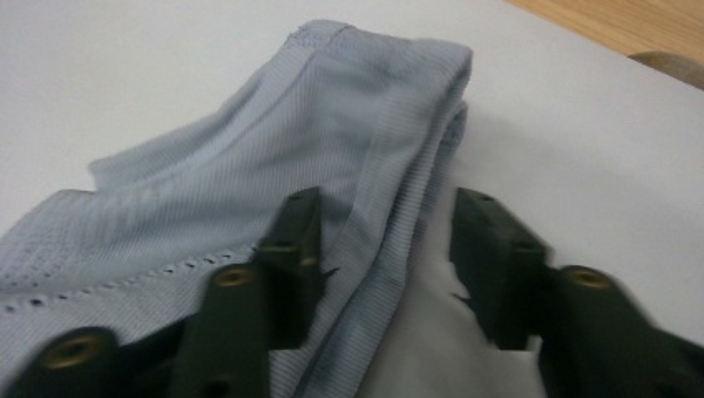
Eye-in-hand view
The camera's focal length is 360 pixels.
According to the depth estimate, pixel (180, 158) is 5.1 inches from the camera.
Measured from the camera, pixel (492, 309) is 3.1 inches away.
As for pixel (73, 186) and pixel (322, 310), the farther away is pixel (73, 186).
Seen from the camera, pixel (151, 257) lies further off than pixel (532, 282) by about 1.4 inches.
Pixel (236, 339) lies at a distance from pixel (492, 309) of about 2.1 inches.
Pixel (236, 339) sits 2.1 inches from the camera.
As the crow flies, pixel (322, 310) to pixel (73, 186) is 4.8 inches.
